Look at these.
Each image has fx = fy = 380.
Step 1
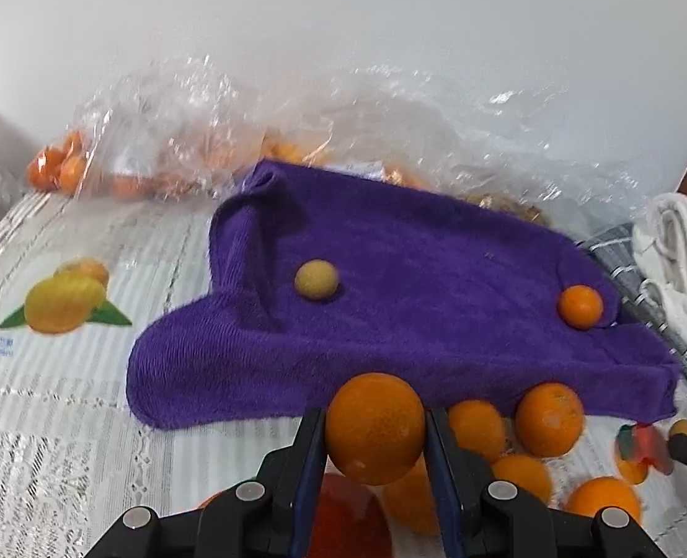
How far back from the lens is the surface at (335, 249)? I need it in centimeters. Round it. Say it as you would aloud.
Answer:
twenty-eight centimetres
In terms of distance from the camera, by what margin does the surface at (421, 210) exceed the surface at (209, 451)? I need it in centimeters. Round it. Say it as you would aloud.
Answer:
twenty centimetres
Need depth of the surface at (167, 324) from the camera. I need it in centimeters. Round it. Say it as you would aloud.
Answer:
fifteen centimetres
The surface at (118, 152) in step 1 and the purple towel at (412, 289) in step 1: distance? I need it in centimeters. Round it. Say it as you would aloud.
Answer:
twenty-six centimetres
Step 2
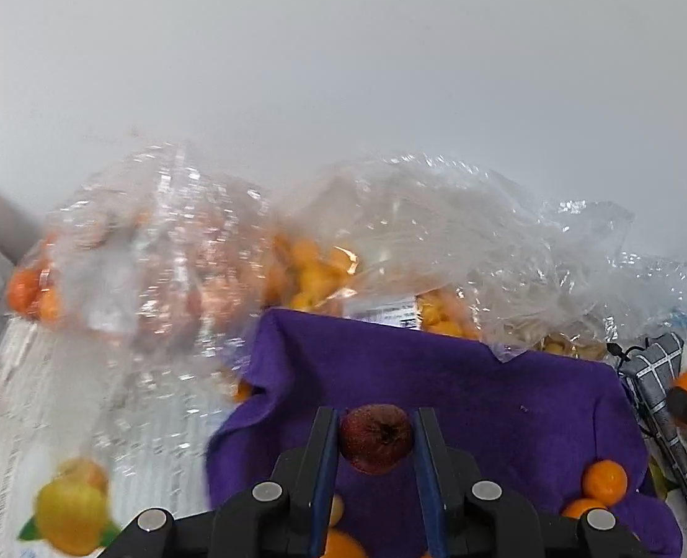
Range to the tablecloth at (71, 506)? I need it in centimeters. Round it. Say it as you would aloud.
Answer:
fifteen centimetres
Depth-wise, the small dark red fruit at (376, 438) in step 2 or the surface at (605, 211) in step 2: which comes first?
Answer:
the small dark red fruit at (376, 438) in step 2
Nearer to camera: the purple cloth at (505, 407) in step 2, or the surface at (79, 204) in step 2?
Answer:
the surface at (79, 204) in step 2
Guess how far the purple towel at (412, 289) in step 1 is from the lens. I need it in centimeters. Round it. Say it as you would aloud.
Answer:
twenty-six centimetres
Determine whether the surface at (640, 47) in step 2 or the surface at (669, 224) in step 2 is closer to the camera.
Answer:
the surface at (640, 47) in step 2
